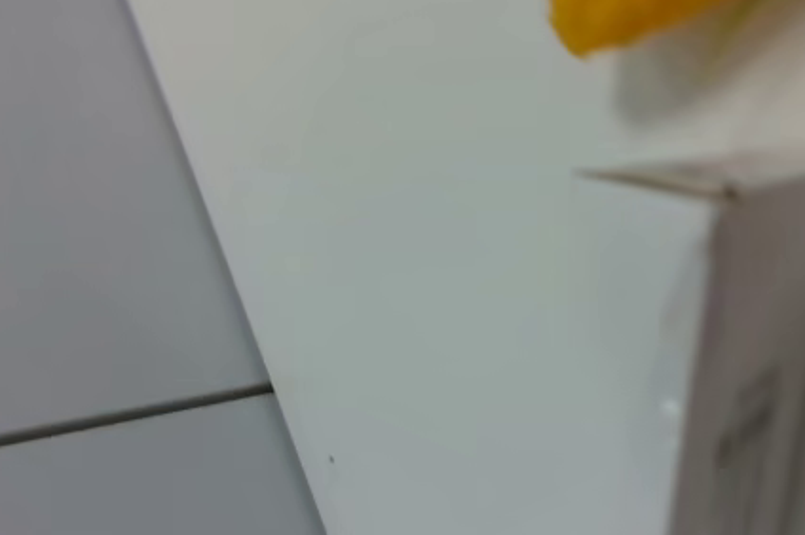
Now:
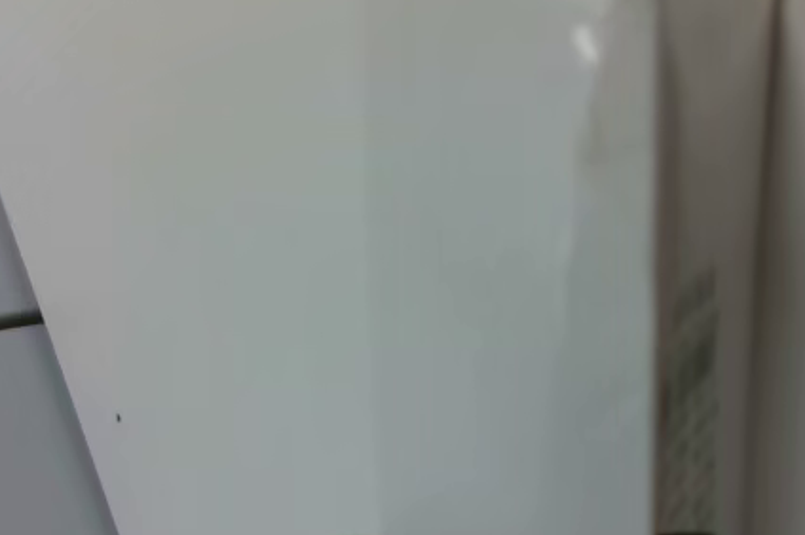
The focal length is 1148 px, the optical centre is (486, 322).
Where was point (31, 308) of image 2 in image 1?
[264, 380]
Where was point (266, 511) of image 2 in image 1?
[447, 526]
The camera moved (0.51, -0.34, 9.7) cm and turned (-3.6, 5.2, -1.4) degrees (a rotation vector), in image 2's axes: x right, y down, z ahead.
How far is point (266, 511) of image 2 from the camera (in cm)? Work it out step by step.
Same point in image 1: (447, 526)
Lens distortion: small
With the camera's turn undone = (447, 526) rotated by (3.6, -5.2, 1.4) degrees = (339, 451)
Disparity in x = 339 - 266 = 73 px
Pixels from centre = 339 - 486 = -147 px
Depth = (focal length * move right - pixels from centre * move ahead) / disparity = (1148 * 0.51 - (-147) * 9.7) / 73 = (585.48 - (-1425.9)) / 73 = 2011.38 / 73 = 27.6 cm
